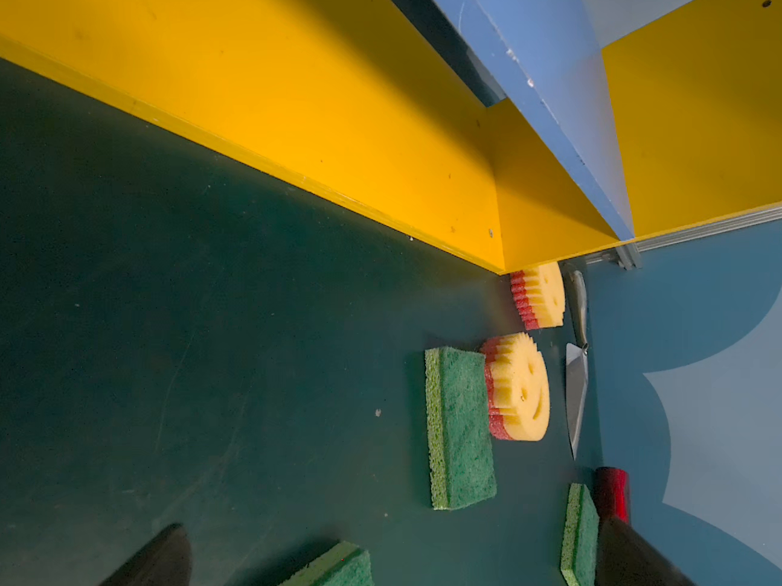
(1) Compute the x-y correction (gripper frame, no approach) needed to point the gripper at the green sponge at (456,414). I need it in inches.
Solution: 2.1 in right, 5.0 in down.
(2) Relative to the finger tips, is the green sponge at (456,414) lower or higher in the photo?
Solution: Higher.
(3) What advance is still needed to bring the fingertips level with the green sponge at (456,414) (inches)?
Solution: Approx. 7.5 in.
